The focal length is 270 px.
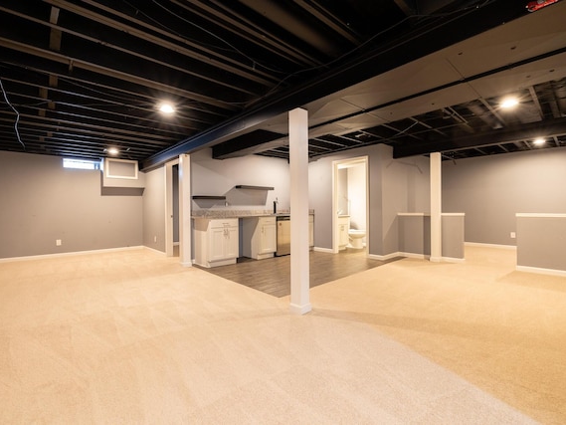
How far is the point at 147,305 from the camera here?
3.32 meters

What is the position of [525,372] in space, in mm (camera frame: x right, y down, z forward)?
(1709, 1126, 1914)

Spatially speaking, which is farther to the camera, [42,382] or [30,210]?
[30,210]

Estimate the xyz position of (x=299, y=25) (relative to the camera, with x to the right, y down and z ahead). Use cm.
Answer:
(13, -146, 212)

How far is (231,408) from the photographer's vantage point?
160 centimetres

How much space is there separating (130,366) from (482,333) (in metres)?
3.01

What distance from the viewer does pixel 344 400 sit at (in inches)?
65.2

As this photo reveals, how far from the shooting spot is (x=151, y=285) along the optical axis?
420cm

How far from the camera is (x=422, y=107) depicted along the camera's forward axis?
3.20 meters

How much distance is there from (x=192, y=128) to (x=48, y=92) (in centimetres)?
192

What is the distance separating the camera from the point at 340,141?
599 cm

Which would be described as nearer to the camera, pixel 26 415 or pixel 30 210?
pixel 26 415

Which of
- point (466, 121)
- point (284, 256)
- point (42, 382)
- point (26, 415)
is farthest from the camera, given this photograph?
point (284, 256)

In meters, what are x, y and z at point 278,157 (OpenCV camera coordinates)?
(-0.13, -1.50, 7.45)

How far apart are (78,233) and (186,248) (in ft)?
12.0

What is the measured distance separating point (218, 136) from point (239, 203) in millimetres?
2516

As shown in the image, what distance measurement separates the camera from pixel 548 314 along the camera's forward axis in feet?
9.59

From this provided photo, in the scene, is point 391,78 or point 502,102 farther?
point 502,102

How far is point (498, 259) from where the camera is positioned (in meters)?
5.81

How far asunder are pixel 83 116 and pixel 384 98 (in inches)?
164

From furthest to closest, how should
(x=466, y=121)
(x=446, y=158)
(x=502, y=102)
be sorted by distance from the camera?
(x=446, y=158) → (x=466, y=121) → (x=502, y=102)

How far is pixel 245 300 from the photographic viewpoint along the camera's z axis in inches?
136

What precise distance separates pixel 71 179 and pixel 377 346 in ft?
26.4
